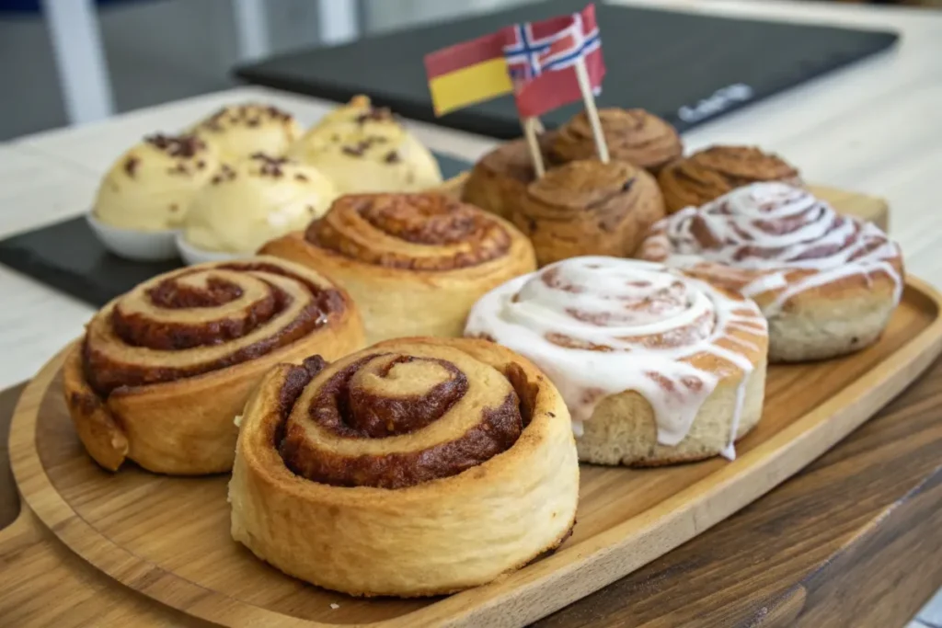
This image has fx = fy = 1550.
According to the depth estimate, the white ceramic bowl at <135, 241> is 0.738 m from the camera.
